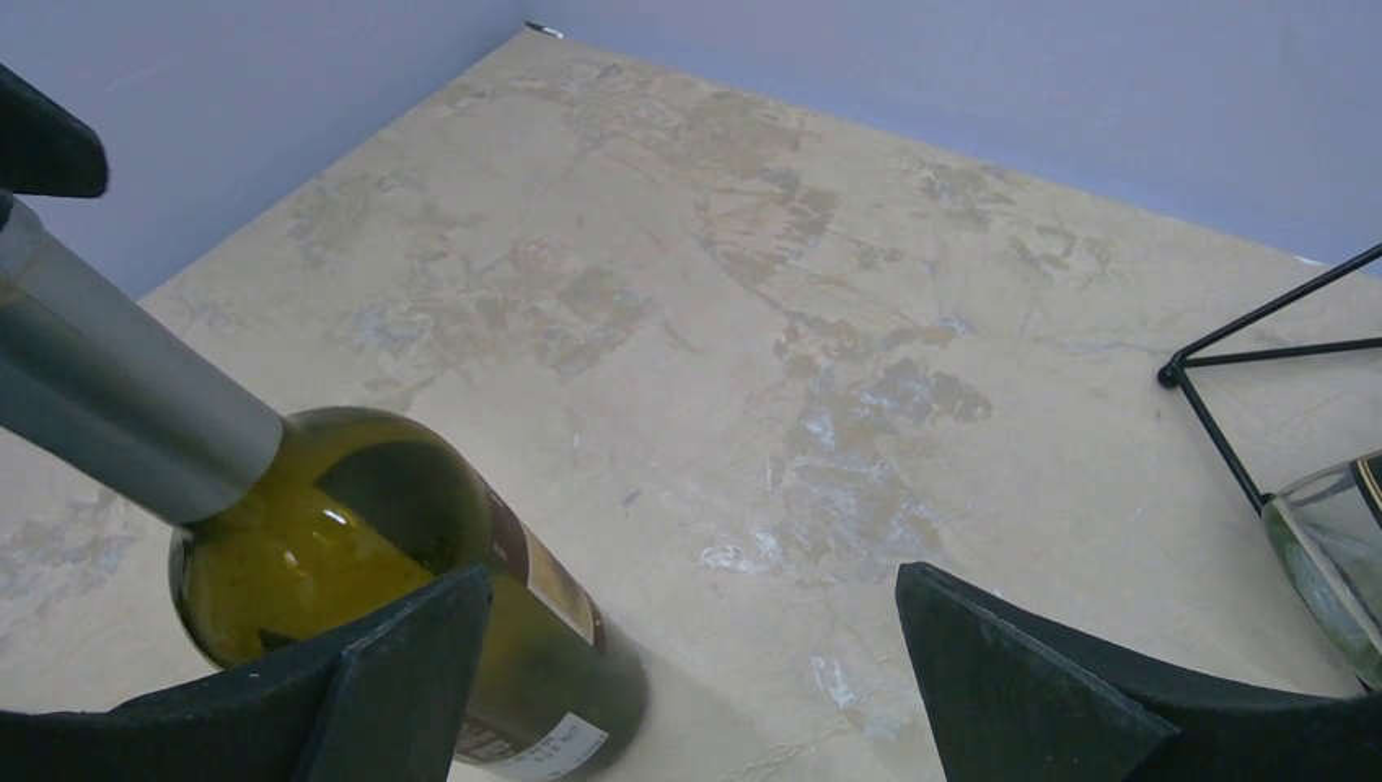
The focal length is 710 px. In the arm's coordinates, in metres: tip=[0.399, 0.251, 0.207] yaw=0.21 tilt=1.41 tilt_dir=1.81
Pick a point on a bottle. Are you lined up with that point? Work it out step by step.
Bottle: at (323, 505)
Where the gripper would land if it went straight down: (780, 764)
Gap right in the image ≈ -0.077 m
Gap up in the image ≈ 0.014 m
Image right, in the arm's axes = (cos(yaw), sin(yaw)) = (cos(0.21), sin(0.21)) = (0.978, 0.208)
Image up, in the arm's axes = (-sin(yaw), cos(yaw)) = (-0.208, 0.978)
Move = gap right × image right + gap up × image up = -0.077 × (0.978, 0.208) + 0.014 × (-0.208, 0.978) = (-0.078, -0.002) m
Goal = tip + move = (0.399, 0.251) + (-0.078, -0.002) = (0.321, 0.249) m
Length of the move = √((-0.078)² + (-0.002)²) = 0.078 m
Lined up (within 0.02 m)? 0.078 ≥ 0.02, so no
